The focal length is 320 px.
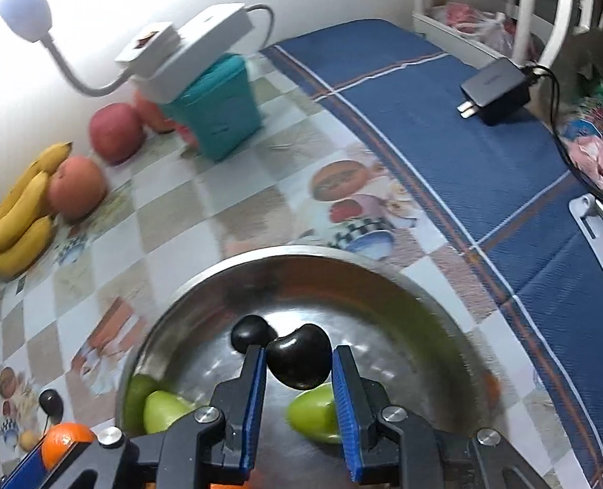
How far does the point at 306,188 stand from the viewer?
0.863ft

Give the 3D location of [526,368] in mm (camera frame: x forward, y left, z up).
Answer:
(161, -152, -79)

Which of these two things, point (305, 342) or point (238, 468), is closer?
point (238, 468)

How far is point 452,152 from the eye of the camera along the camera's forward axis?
0.842 feet

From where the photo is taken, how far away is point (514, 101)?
24.0 cm

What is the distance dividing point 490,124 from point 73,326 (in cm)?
46.3

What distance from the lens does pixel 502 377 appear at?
164 mm

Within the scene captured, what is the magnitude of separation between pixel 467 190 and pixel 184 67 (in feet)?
0.82

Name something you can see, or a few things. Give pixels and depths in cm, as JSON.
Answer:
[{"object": "dark plum", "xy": [298, 354], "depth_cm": 11.5}]

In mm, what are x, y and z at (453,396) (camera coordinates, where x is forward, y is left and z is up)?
(153, -89, -86)

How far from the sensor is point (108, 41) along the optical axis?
0.30m

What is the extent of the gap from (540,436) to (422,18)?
57.2 cm

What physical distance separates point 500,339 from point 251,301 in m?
0.17

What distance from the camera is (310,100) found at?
12.76 inches

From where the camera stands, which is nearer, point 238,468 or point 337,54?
point 238,468

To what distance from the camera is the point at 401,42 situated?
0.37 m

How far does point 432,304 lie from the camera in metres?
0.17

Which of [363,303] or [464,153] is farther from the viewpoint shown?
[464,153]
